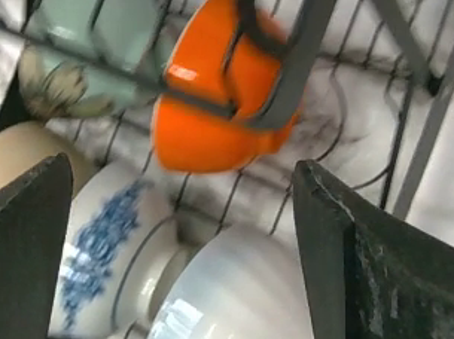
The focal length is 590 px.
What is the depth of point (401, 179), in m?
0.361
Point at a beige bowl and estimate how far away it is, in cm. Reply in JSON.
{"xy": [26, 143], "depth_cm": 38.5}
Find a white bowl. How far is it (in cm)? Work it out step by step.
Position in the image: (125, 254)
Edges: (111, 333), (139, 178)
Apparent size = √((139 - 111)² + (333 - 178)²) = 158 px
True size ≈ 9.1 cm
Distance from the camera = focal length · true size / apparent size = 590 · 9.1 / 158 = 34.0 cm
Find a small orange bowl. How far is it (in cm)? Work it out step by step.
Position in the image: (198, 143)
Edges: (192, 16), (233, 168)
Apparent size = √((233 - 192)² + (168 - 16)²) = 157 px
True size ≈ 9.2 cm
Distance from the camera = focal length · true size / apparent size = 590 · 9.2 / 157 = 34.6 cm
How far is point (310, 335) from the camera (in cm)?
28.7
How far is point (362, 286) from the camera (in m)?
0.083
